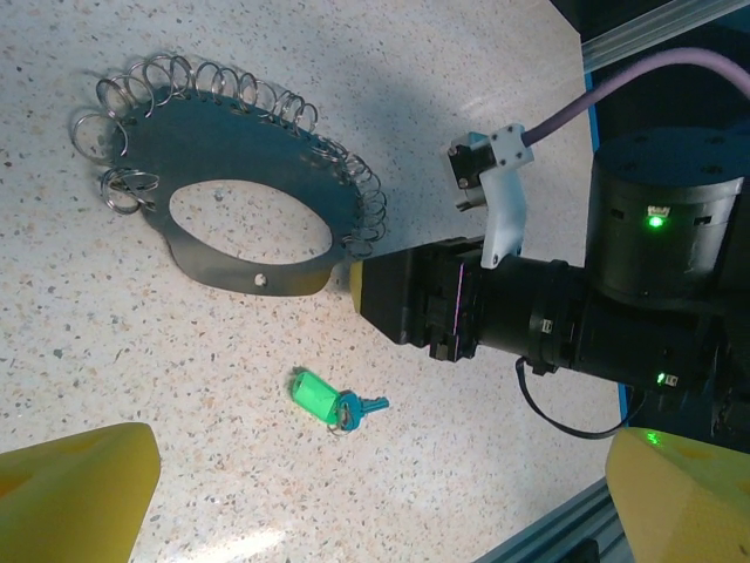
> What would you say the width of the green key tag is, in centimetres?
Roughly 2.1 centimeters.
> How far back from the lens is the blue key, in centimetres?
Close to 31.4 centimeters.
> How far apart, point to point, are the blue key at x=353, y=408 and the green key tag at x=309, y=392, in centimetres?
My estimate is 4.0 centimeters.
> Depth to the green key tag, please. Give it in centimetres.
Roughly 28.9 centimeters from the viewpoint.
